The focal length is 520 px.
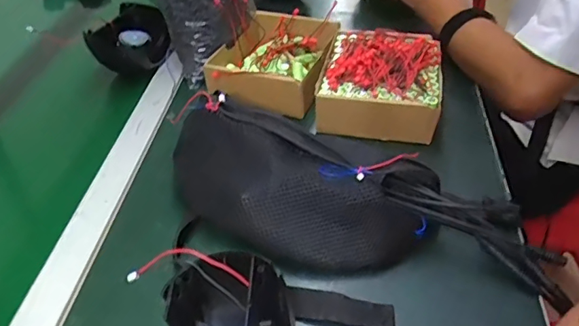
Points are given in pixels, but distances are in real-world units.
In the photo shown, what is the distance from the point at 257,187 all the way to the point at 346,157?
0.086 meters

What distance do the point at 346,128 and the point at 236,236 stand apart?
0.200 m

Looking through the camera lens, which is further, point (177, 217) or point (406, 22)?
point (406, 22)

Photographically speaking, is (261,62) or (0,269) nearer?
(261,62)

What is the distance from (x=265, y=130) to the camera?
1.611 ft

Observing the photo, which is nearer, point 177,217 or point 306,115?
point 177,217

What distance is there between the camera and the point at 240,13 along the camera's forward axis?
0.682m

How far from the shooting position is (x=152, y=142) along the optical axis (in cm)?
60.7

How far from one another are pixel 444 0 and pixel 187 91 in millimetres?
393

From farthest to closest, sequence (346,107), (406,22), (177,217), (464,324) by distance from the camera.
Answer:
(406,22) > (346,107) > (177,217) > (464,324)

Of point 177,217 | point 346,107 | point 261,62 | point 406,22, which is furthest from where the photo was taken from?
point 406,22

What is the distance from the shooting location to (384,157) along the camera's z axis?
0.492m

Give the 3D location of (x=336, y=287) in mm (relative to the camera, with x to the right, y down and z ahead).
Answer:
(42, 111, 465)

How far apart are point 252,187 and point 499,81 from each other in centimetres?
32.2

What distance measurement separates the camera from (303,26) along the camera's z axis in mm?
669

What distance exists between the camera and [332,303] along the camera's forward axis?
43.0 cm

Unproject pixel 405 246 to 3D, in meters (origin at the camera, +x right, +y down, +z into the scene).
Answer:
(0.104, 0.075, 0.468)

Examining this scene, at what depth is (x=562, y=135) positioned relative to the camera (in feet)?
2.418

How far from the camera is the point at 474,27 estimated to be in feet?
2.031

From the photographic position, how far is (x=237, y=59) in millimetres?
676

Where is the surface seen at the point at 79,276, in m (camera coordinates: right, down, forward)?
(-0.192, 0.104, 0.478)

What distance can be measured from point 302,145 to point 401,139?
15.7cm

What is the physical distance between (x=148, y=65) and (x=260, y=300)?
0.424 m
